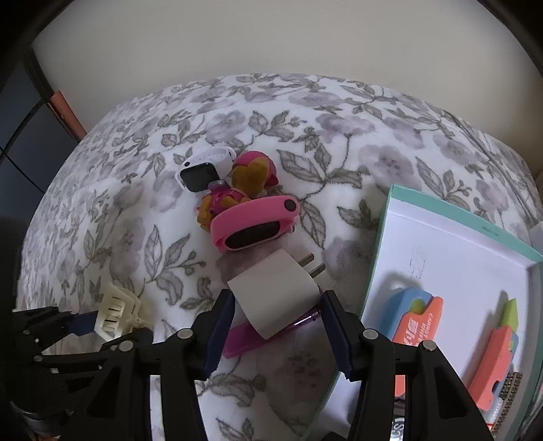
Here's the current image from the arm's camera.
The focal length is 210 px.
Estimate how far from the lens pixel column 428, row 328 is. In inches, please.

3.7 inches, roughly.

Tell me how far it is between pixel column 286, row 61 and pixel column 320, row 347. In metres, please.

Around 0.434 metres, point to point.

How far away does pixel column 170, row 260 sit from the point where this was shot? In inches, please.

It's roughly 6.6 inches from the lens.

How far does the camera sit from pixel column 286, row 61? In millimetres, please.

286 millimetres from the camera.

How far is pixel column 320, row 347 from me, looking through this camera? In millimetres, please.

I'd say 123 millimetres.

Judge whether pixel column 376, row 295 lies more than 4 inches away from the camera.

Yep.

